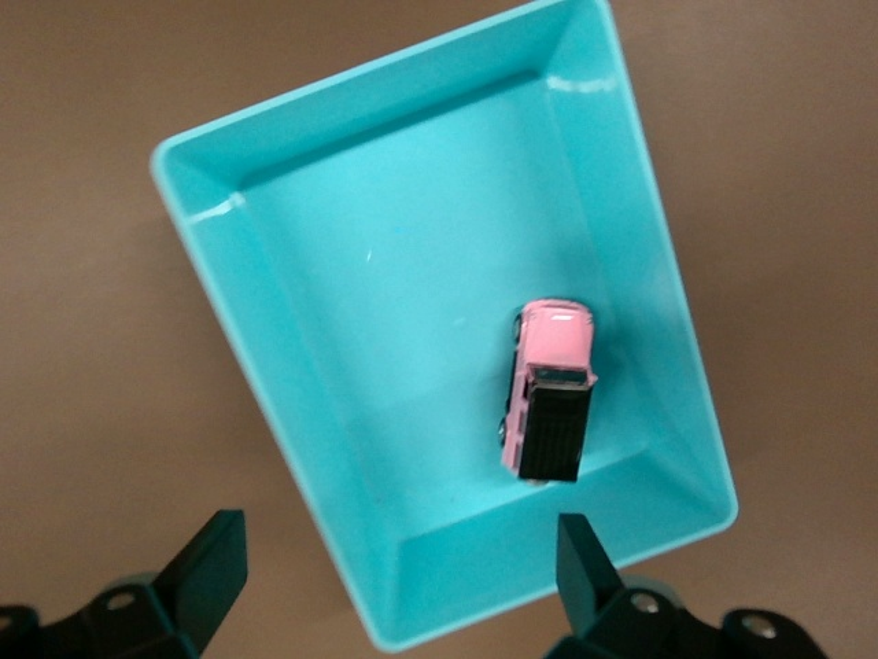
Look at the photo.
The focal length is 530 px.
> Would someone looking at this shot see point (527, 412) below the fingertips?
no
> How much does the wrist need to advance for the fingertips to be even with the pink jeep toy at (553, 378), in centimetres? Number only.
18.5
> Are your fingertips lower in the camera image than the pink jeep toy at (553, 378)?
yes
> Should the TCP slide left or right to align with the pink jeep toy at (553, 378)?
right
